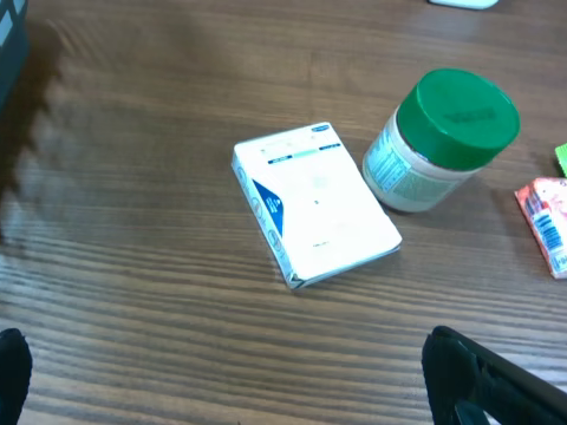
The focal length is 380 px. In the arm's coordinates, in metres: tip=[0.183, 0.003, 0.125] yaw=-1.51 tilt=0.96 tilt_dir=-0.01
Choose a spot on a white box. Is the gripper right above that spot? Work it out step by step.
White box: pixel (328, 229)
Going straight down, the gripper lands at: (200, 389)
Gap right in the picture ≈ 0.079 m
Gap up in the picture ≈ 0.096 m
Picture right, in the arm's axes = (cos(yaw), sin(yaw)) = (cos(-1.51), sin(-1.51)) = (0.061, -0.998)
Picture up, in the arm's axes = (-sin(yaw), cos(yaw)) = (0.998, 0.061)
Move = gap right × picture right + gap up × picture up = 0.079 × (0.061, -0.998) + 0.096 × (0.998, 0.061) = (0.101, -0.073) m
New position = tip + move = (0.183, 0.003) + (0.101, -0.073) = (0.284, -0.070) m
Distance to move = √(0.101² + (-0.073)²) = 0.125 m
Lined up (within 0.02 m)? 0.125 ≥ 0.02, so no
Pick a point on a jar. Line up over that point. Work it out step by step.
Jar: pixel (453, 125)
Going straight down, the gripper lands at: (200, 389)
Gap right in the picture ≈ 0.140 m
Gap up in the picture ≈ 0.140 m
Picture right, in the arm's axes = (cos(yaw), sin(yaw)) = (cos(-1.51), sin(-1.51)) = (0.061, -0.998)
Picture up, in the arm's axes = (-sin(yaw), cos(yaw)) = (0.998, 0.061)
Move = gap right × picture right + gap up × picture up = 0.140 × (0.061, -0.998) + 0.140 × (0.998, 0.061) = (0.148, -0.131) m
New position = tip + move = (0.183, 0.003) + (0.148, -0.131) = (0.331, -0.128) m
Distance to move = √(0.148² + (-0.131)²) = 0.198 m
Lined up to begin with (within 0.02 m)? 0.198 ≥ 0.02, so no
